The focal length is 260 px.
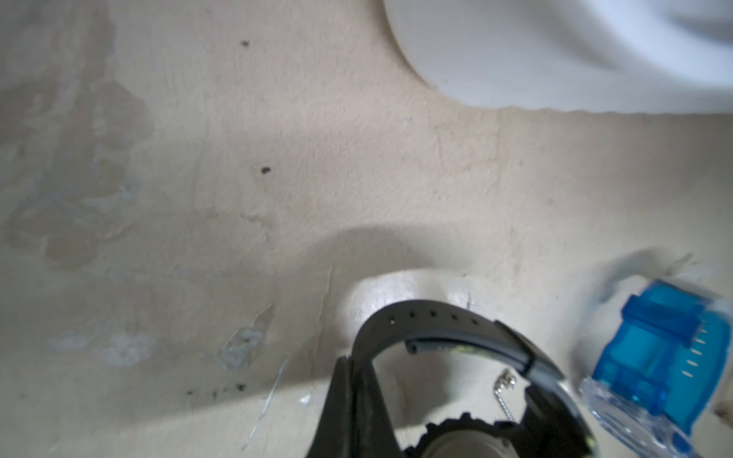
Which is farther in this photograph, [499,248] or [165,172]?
[499,248]

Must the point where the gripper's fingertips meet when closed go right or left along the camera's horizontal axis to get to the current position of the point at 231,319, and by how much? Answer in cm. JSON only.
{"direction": "left", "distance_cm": 4.5}

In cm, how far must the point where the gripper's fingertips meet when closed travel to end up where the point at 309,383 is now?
2.3

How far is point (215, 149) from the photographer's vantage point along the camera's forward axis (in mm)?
86

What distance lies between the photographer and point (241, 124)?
0.283 ft

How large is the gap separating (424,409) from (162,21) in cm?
17.0

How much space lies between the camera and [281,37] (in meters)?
0.085

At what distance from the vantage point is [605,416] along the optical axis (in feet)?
0.399

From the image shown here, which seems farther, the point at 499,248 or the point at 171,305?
the point at 499,248

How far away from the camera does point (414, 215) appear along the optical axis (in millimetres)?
103

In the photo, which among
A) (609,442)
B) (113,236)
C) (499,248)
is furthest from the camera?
(609,442)

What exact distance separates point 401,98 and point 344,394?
9.4 centimetres

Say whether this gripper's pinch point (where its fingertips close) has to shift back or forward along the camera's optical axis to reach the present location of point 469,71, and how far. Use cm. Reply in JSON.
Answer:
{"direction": "back", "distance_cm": 2.3}

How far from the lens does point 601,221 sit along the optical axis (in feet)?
0.404

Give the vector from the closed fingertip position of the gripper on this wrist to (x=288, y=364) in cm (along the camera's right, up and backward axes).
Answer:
(-2.6, -0.2, -0.6)

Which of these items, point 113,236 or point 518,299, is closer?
point 113,236

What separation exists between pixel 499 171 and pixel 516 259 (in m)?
0.039

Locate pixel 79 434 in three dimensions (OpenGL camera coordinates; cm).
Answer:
(-9.7, -7.1, -9.0)

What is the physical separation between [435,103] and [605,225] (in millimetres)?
104

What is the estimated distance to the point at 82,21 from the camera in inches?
2.93

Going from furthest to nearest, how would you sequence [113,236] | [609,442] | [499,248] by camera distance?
1. [609,442]
2. [499,248]
3. [113,236]

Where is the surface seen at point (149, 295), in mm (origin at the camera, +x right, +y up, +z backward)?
(-70, -24, -88)

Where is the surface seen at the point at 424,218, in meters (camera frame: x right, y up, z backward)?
(0.029, 0.001, -0.104)

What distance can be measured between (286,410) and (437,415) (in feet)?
0.228

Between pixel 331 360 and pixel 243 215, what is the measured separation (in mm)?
64

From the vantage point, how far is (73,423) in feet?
0.292

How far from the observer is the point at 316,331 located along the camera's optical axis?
102mm
